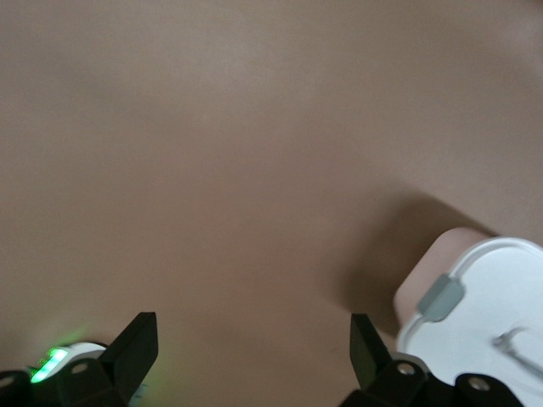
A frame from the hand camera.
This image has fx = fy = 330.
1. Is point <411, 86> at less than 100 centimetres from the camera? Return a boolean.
True
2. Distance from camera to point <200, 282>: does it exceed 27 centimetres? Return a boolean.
True
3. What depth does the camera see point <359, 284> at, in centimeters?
Approx. 60.0 centimetres.
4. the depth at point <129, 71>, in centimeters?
Approx. 55.2 centimetres.
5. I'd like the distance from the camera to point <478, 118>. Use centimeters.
Approx. 51.3 centimetres.
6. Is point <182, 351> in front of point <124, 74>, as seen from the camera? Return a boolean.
False
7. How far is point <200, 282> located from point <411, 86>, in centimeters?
Approx. 50.3 centimetres.
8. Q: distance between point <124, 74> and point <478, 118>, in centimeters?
Approx. 58.3 centimetres.
